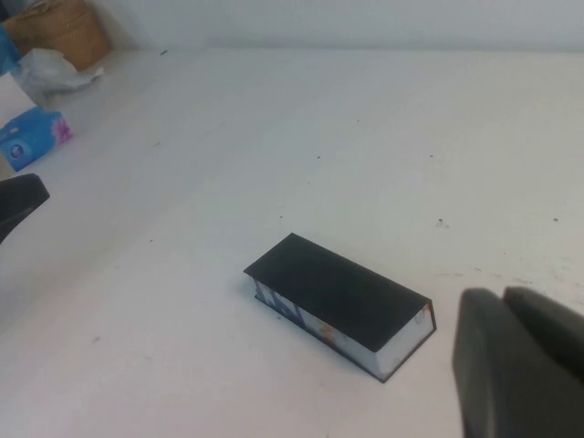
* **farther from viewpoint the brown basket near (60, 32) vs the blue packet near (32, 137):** brown basket
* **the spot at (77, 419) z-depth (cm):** 49.9
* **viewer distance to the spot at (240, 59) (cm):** 111.4
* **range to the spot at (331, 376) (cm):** 45.6
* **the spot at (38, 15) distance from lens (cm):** 125.0
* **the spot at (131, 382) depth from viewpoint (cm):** 51.5
